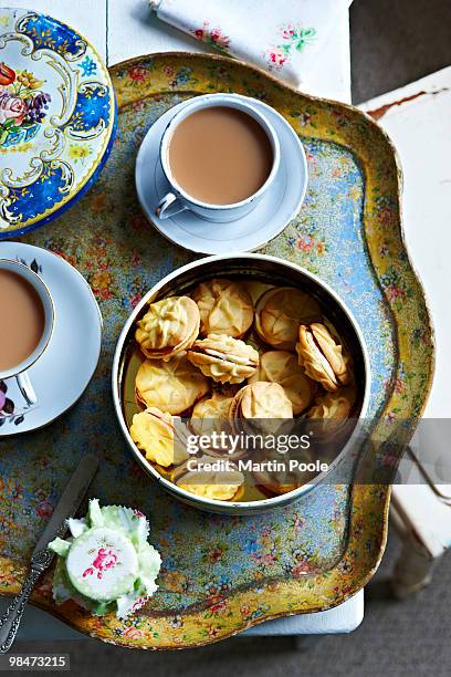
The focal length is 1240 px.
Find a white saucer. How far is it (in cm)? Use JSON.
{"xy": [232, 230], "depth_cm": 102.5}
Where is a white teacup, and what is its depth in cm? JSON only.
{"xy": [191, 202], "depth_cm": 99.2}
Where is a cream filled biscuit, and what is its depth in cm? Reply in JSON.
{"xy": [170, 384], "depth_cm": 98.1}
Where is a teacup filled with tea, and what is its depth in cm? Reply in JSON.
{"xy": [218, 158], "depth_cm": 101.6}
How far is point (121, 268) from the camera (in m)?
1.044
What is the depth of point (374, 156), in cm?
105.5
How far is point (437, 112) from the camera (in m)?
1.142
